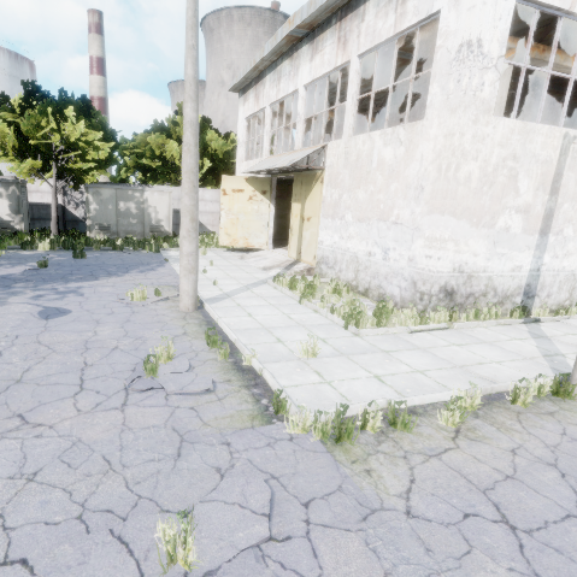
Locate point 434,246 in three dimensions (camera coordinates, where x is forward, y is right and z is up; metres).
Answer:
(10.90, 3.86, 1.12)

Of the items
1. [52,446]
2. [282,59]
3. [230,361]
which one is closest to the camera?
[52,446]

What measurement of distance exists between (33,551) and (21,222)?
24.7m

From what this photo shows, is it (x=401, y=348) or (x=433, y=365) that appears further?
(x=401, y=348)

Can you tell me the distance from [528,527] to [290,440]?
8.45 feet

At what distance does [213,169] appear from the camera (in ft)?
100.0

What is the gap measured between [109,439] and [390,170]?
36.0 ft

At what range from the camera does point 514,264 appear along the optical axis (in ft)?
39.8

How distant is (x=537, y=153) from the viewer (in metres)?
11.4

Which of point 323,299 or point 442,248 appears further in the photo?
point 323,299

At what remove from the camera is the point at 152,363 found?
20.6ft

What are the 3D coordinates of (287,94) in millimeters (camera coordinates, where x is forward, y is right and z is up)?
(18992, -153, 9304)

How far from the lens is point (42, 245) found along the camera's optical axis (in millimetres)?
18446

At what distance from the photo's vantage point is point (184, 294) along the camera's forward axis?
10.1 metres

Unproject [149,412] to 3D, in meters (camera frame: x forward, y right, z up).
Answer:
(5.26, -1.99, -1.77)

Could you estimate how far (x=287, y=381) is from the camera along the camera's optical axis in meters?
6.68

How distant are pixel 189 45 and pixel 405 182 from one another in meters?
6.87

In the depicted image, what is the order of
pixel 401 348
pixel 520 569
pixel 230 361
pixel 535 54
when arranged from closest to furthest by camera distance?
pixel 520 569, pixel 230 361, pixel 401 348, pixel 535 54

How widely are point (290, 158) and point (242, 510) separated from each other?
14951 millimetres

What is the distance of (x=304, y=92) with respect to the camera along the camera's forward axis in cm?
1760

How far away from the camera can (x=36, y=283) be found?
38.9 feet

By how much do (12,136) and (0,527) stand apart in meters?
22.9

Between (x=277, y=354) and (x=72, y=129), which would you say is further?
(x=72, y=129)
